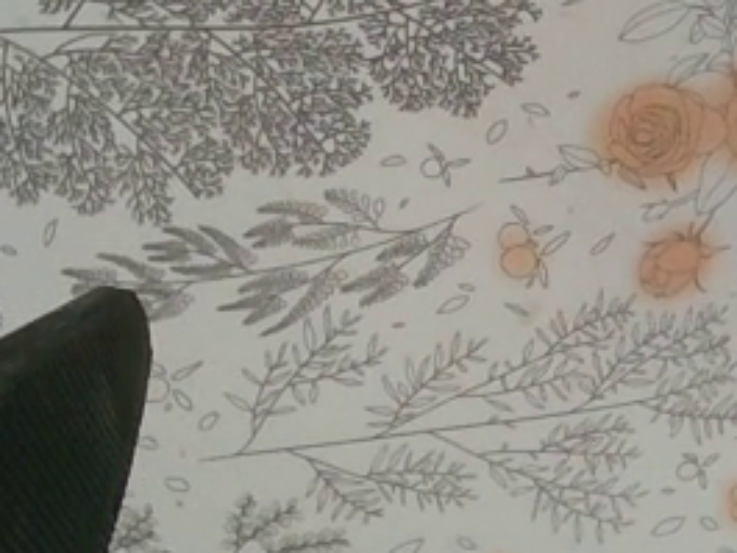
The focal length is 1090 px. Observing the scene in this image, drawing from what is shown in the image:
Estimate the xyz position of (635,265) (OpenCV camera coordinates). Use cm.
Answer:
(7.7, -0.3, 31.0)

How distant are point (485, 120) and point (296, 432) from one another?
4.09 inches

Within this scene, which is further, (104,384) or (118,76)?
(118,76)

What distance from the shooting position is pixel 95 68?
0.287 meters

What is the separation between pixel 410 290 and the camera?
309 mm

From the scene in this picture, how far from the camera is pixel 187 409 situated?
31.5 centimetres

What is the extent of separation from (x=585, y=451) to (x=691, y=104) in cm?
10.8

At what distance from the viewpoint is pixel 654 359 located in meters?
0.319

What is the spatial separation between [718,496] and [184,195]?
0.184m

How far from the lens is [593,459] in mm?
327

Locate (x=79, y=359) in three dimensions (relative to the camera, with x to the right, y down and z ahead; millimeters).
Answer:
(-32, 9, 125)

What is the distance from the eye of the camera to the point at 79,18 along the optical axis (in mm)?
283

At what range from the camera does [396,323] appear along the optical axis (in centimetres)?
31.1

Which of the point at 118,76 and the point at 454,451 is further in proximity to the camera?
the point at 454,451

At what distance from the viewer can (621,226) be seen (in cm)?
30.7

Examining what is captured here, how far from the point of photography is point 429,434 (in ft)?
1.055

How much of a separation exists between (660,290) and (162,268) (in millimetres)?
141

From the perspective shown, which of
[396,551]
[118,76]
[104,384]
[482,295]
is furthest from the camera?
[396,551]

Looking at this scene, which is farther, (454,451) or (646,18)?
(454,451)

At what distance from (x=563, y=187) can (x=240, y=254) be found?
0.299 ft

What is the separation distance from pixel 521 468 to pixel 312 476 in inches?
2.41

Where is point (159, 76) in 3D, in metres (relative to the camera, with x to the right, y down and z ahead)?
(-0.054, -0.053, 0.288)

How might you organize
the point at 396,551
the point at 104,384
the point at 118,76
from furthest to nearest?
1. the point at 396,551
2. the point at 118,76
3. the point at 104,384
